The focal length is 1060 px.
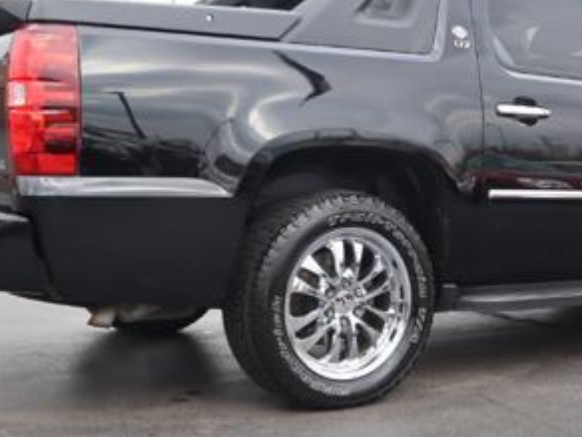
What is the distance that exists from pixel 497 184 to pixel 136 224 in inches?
59.9

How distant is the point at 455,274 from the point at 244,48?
4.31 feet

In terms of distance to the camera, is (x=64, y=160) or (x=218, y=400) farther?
(x=218, y=400)

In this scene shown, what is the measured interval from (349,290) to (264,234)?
42 centimetres

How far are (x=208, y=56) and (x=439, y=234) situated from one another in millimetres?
1232

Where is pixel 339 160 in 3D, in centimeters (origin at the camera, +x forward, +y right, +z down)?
(419, 19, -23)

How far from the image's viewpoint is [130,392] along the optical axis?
4.36 m

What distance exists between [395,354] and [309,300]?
0.40m

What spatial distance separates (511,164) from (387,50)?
0.71 meters

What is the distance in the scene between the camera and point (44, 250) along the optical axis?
355cm

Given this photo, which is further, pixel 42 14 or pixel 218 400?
pixel 218 400

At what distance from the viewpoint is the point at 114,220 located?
360cm

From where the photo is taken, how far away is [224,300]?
393 cm

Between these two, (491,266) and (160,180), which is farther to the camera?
(491,266)

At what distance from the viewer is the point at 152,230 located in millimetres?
3659

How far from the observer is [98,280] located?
3653mm

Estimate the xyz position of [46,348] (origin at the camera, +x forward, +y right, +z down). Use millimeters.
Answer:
(5252, -1176, 622)

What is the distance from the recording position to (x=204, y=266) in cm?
378

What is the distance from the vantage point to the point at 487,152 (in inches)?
168

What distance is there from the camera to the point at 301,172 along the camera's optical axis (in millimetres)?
4096

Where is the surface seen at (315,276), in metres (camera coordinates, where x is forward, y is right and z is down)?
(4.01, 0.09, 0.22)
